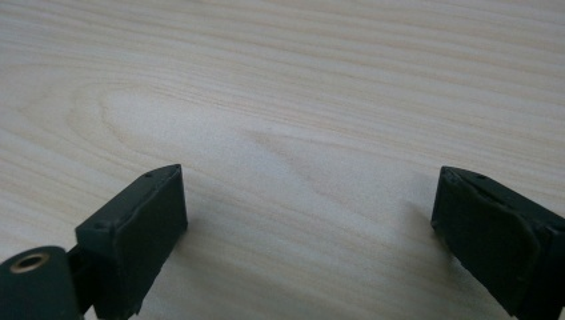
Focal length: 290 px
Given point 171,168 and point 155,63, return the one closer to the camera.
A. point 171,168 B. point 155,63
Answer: A
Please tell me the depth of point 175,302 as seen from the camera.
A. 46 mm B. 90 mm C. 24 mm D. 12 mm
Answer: B
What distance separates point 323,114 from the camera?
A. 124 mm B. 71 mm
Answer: A
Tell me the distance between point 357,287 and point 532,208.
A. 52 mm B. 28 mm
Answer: A
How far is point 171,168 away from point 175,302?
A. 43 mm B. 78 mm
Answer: A
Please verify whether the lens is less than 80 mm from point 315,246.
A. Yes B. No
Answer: B
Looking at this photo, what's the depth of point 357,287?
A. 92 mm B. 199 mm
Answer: A
